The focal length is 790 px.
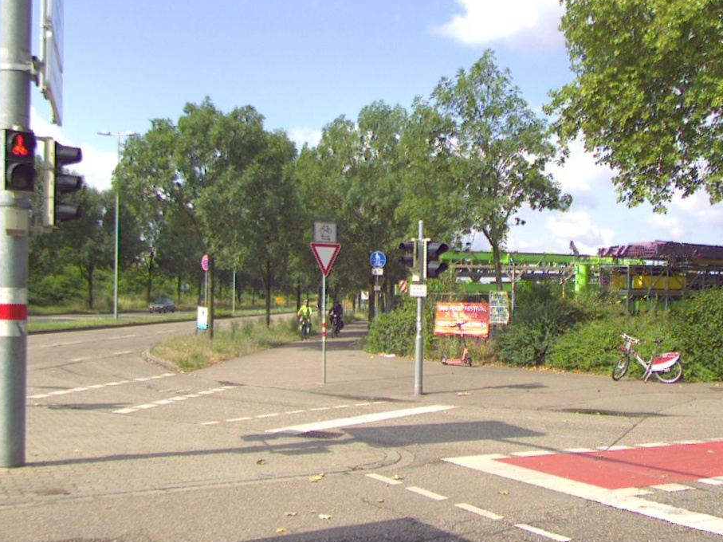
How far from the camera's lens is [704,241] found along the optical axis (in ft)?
87.4

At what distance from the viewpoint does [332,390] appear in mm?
16926

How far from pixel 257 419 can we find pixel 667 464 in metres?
5.97

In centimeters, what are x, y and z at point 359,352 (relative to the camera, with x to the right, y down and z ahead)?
(-11, 270, 2687)

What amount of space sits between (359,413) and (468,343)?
10.4 meters

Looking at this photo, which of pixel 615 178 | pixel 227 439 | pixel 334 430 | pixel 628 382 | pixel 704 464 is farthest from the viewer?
pixel 615 178

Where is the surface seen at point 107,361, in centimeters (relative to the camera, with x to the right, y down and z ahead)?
(-750, 257, 2310)

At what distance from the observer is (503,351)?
2213 centimetres

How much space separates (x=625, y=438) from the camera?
10731 mm

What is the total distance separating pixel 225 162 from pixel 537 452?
65.0ft

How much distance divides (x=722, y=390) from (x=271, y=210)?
56.2 ft

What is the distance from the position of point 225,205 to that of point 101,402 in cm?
1256

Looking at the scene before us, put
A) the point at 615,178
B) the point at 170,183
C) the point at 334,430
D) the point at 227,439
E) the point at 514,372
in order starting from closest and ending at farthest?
the point at 227,439 < the point at 334,430 < the point at 514,372 < the point at 615,178 < the point at 170,183

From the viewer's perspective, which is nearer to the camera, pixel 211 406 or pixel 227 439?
pixel 227 439

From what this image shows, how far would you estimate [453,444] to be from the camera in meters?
9.71

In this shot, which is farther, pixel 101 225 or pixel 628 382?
pixel 101 225

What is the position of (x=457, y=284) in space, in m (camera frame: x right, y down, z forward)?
(3.03, 0.41, 25.26)

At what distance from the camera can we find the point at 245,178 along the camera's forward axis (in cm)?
2636

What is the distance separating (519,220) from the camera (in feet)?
73.4

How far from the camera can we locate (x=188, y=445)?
30.9 ft

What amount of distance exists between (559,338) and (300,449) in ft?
43.8

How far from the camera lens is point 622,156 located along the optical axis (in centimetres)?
2197

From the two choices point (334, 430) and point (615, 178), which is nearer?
point (334, 430)
